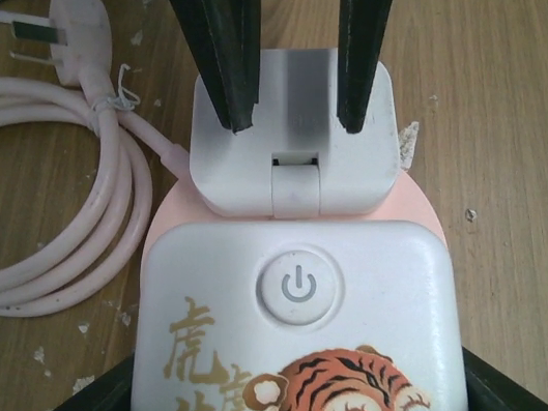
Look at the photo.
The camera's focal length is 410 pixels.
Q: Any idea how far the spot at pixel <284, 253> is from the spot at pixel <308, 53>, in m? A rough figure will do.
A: 0.09 m
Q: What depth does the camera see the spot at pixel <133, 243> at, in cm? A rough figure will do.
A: 16 cm
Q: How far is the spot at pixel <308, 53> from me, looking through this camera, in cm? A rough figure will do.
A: 14 cm
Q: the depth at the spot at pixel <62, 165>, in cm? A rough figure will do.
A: 18 cm
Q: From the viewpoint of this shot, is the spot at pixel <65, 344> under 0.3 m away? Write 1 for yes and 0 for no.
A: 1
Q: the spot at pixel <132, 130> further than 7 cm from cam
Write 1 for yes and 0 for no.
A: 1
